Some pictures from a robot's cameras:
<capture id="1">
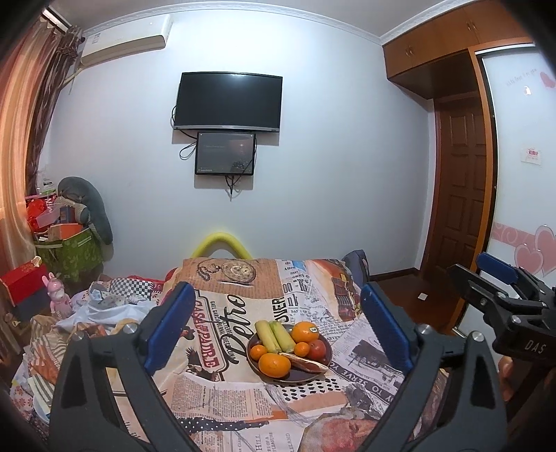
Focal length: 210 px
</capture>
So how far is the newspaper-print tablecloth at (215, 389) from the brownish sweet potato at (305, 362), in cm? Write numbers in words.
nineteen centimetres
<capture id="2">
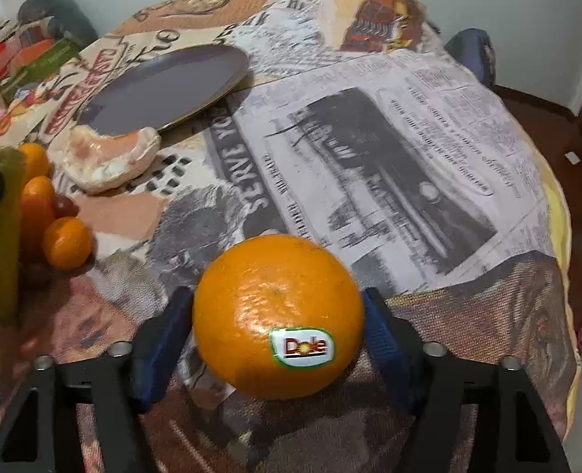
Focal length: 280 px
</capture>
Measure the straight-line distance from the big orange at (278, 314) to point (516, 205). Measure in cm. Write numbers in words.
eighteen centimetres
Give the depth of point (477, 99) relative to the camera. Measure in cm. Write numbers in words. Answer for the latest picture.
twenty-two centimetres
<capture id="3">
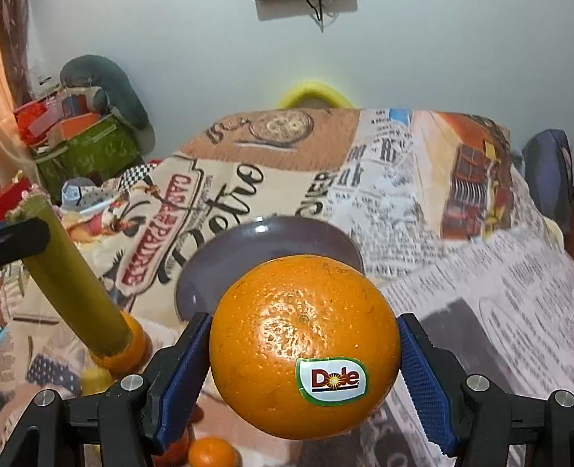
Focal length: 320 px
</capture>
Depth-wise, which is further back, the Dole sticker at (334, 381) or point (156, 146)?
point (156, 146)
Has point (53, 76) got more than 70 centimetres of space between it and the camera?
yes
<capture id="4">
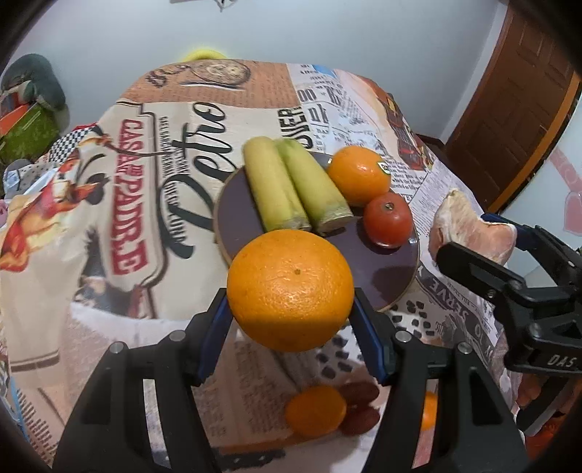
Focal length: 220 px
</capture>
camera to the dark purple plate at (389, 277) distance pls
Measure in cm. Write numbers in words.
eighteen centimetres
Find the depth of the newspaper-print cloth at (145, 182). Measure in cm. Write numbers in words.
twenty-one centimetres
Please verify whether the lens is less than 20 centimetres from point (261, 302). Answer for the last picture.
yes
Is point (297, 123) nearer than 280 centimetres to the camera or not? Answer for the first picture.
yes
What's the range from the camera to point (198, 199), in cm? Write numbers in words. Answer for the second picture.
seventeen centimetres
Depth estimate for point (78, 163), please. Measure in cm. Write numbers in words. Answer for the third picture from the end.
seventeen centimetres
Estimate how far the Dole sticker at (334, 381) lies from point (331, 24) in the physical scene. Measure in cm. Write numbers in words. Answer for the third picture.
one hundred thirty-six centimetres
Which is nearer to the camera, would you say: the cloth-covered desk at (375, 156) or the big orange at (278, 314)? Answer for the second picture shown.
the big orange
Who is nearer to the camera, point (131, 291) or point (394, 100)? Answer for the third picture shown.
point (131, 291)
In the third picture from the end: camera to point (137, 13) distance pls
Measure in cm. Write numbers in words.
forty-one centimetres
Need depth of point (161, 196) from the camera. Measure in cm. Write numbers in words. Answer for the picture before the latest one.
fifty-one centimetres
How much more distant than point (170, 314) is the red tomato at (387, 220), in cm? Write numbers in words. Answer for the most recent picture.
four centimetres
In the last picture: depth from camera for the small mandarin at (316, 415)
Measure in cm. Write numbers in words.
nine centimetres
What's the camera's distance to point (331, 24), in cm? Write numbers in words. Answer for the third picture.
one hundred nine centimetres
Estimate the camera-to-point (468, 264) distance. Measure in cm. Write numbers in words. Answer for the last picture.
eight centimetres
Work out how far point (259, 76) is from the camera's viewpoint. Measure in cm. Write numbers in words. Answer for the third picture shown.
one hundred thirty-one centimetres
